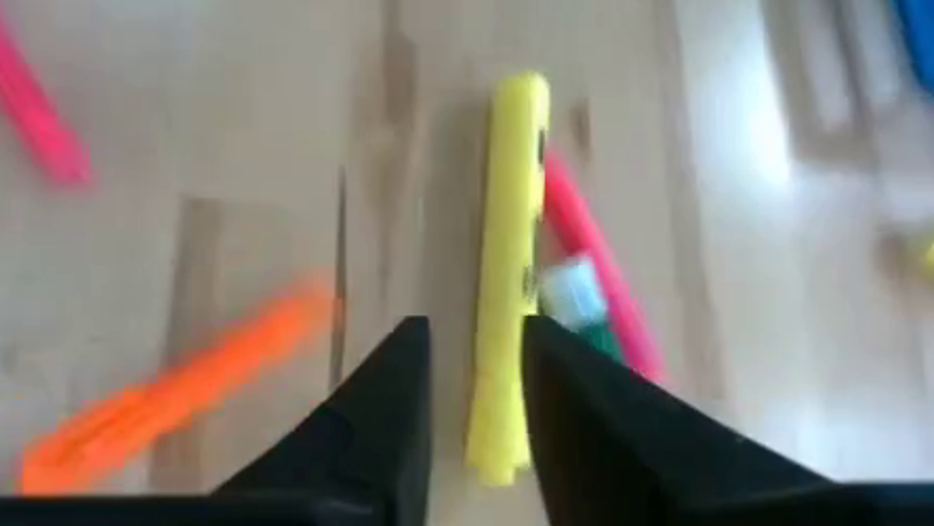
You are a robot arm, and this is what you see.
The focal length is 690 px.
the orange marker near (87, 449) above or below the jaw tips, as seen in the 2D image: below
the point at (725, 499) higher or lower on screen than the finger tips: lower
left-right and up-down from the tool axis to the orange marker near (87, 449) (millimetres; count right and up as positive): [-89, -47]
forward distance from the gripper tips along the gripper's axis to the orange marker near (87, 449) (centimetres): 3.5
